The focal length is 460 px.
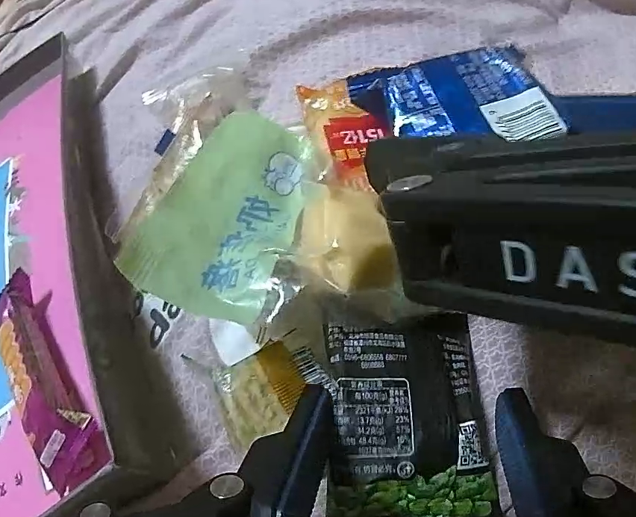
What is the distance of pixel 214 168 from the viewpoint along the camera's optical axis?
0.142 m

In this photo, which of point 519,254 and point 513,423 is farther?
point 513,423

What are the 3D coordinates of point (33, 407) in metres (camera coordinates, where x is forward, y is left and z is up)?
(0.130, 0.100, -0.047)

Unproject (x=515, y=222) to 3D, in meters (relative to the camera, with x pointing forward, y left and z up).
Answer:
(0.059, -0.027, 0.005)

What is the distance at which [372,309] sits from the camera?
0.395ft

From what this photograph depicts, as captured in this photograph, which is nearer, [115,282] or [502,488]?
[502,488]

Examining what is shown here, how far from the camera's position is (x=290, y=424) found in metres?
0.098

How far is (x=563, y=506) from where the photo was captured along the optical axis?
6.3 centimetres

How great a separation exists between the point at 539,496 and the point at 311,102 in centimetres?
14.8

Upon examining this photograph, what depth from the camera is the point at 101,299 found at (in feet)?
0.514

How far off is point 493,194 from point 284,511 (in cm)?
6.4

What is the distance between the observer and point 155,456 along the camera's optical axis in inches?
5.10

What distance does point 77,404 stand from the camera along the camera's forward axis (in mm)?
148

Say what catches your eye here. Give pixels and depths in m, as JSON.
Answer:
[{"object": "dark-rimmed tray", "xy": [85, 217], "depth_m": 0.177}, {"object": "purple packet", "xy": [48, 387], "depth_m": 0.135}]

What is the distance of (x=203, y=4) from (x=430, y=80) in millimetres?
227

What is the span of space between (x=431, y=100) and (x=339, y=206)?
4.7 centimetres

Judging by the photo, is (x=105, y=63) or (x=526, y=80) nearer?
(x=526, y=80)

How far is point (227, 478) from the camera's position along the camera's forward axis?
80 millimetres
